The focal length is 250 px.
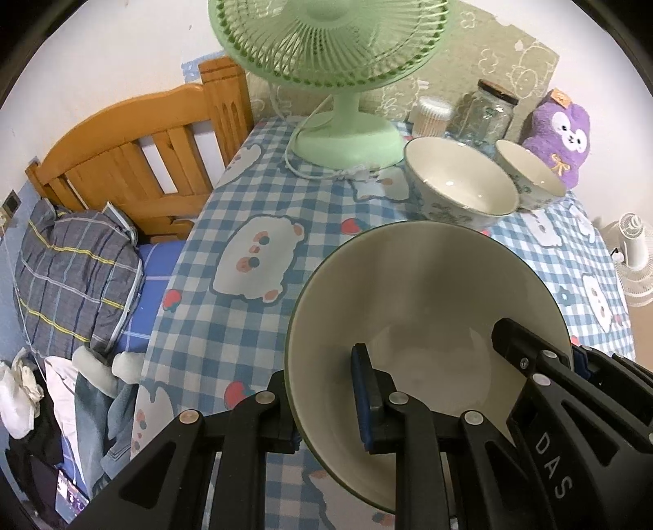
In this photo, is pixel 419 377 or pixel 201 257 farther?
pixel 201 257

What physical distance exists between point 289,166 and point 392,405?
0.977 feet

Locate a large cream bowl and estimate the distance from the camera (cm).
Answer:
(424, 326), 13.8 cm

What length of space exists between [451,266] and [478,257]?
0.053 feet

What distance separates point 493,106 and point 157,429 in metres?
0.56

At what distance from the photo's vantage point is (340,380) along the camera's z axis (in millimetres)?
108

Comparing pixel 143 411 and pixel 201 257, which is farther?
pixel 201 257

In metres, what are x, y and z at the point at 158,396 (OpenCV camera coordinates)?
(-0.142, 0.093, 0.157)

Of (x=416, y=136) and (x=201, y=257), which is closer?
(x=201, y=257)

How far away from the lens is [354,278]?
11.4cm

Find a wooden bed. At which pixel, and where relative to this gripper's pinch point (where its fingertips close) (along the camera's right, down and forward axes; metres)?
(135,150), offset (-0.459, -0.352, 0.263)

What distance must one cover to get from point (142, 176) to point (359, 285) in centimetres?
66.5

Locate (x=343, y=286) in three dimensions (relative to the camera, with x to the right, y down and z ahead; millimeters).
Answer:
(6, 1, 110)

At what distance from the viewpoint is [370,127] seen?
0.32 m

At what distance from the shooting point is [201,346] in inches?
7.15

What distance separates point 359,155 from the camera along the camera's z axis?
28.8 cm

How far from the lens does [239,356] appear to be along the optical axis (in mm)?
181

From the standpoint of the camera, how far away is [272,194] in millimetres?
267

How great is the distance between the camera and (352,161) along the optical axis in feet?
0.95
